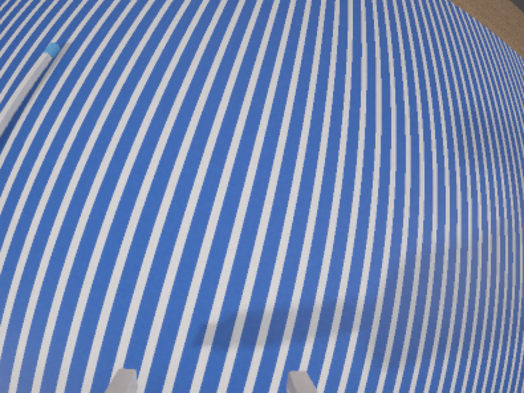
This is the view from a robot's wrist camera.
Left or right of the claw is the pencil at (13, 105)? The pencil at (13, 105)? left.
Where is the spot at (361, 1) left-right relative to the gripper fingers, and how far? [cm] About 15.7 centimeters to the right, I think.
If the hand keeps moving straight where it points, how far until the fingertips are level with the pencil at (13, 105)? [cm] Approximately 8.0 centimeters.
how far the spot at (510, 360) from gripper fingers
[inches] Approximately 10.8 inches.
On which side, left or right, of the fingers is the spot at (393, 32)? The spot at (393, 32)? right.
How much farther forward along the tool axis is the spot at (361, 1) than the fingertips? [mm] Around 195 millimeters to go.
